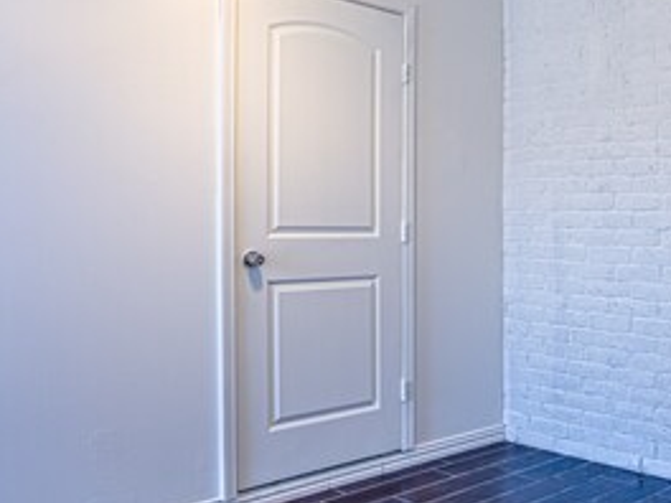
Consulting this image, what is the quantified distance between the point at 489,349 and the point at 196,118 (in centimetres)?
190

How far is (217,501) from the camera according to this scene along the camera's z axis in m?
3.33

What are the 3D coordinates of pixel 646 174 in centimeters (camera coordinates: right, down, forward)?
(140, -35, 356)

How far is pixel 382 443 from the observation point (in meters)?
3.82

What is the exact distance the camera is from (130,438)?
312 centimetres

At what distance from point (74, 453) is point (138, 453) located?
0.21 meters

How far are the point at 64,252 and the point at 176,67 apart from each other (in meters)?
0.75

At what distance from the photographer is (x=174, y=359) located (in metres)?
3.20

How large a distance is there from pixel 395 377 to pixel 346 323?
1.23 feet

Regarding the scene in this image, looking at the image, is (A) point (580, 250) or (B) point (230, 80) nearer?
(B) point (230, 80)

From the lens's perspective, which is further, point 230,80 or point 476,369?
point 476,369

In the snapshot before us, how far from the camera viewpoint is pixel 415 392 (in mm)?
3933

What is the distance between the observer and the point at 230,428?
10.9 ft

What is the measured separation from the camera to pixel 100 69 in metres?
2.99

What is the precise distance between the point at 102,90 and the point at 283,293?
1.03m

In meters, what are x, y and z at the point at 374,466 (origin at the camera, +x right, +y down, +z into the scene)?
(0.19, 0.94, 3.78)

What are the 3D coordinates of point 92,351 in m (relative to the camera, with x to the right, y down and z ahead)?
(-0.77, 0.32, 3.02)

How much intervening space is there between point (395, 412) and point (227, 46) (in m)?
1.75

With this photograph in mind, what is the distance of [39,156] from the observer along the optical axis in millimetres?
2892

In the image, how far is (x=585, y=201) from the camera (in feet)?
12.6
